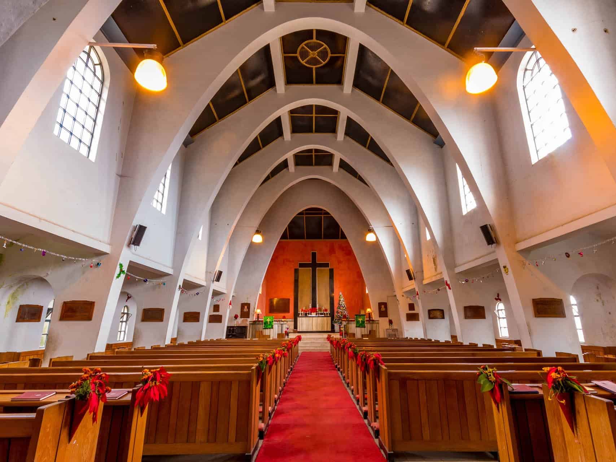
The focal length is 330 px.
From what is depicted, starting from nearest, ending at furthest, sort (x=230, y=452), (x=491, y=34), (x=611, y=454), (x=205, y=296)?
(x=611, y=454) → (x=230, y=452) → (x=491, y=34) → (x=205, y=296)

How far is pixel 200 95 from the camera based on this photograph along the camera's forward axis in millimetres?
7179

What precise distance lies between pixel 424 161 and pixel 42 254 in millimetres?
9628

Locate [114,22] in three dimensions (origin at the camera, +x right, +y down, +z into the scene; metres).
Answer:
(-3.65, -3.94, 6.34)

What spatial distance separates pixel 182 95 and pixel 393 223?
839 cm

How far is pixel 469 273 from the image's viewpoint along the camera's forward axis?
9216 mm

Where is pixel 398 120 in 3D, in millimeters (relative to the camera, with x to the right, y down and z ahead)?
(2870, -3517, 10339)

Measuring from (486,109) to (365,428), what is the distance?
718cm

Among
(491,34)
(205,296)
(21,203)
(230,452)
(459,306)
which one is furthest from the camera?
(205,296)

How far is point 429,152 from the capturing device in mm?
10325

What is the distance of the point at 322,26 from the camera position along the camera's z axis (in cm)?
792

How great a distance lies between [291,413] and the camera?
4799mm

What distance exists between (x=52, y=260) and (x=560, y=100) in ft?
33.1

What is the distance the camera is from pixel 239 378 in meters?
3.22

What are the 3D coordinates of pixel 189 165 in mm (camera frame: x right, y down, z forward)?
(-3714, -2054, 10485)

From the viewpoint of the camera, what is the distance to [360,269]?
61.3ft

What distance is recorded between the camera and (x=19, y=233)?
20.2 ft

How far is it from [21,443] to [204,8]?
789 cm

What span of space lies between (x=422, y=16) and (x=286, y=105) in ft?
15.5

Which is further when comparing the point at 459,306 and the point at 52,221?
the point at 459,306

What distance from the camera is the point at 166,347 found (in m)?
7.25

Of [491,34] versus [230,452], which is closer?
[230,452]

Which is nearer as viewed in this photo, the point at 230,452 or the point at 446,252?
the point at 230,452
